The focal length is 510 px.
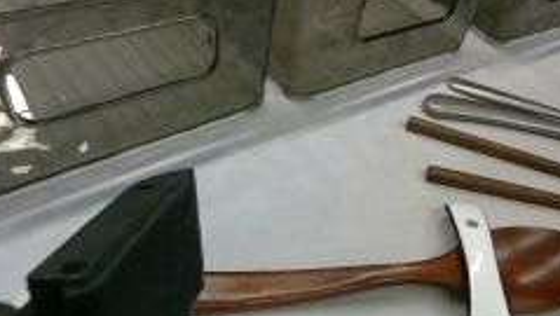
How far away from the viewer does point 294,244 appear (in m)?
0.215

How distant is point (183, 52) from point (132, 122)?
55 millimetres

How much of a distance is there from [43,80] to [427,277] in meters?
0.191

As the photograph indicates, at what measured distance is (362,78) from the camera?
30.3 cm

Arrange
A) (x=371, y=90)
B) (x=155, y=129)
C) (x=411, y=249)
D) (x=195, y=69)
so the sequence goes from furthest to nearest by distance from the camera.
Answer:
(x=371, y=90)
(x=195, y=69)
(x=155, y=129)
(x=411, y=249)

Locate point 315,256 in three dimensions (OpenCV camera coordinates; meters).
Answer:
(0.015, 0.041, 0.211)

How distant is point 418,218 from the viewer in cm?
23.1

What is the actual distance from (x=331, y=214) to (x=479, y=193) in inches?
3.19

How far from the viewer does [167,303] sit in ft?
0.265

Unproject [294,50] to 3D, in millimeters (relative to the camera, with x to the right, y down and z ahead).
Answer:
(8, -56, 265)

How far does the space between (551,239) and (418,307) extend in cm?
6.7

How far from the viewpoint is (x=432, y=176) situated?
249mm

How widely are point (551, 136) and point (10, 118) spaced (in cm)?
27.5

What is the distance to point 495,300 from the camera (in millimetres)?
184

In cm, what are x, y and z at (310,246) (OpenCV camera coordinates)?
(1.4, 3.8, 21.5)

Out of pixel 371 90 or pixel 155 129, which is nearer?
pixel 155 129

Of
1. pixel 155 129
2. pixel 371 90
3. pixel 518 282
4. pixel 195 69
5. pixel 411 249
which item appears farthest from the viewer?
pixel 371 90

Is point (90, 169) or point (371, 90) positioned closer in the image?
point (90, 169)

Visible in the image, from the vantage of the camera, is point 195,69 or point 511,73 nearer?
point 195,69

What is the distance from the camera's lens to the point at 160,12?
20.4 cm

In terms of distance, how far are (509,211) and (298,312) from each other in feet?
0.399

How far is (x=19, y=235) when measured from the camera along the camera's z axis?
0.207m

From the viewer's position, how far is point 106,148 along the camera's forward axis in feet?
0.762
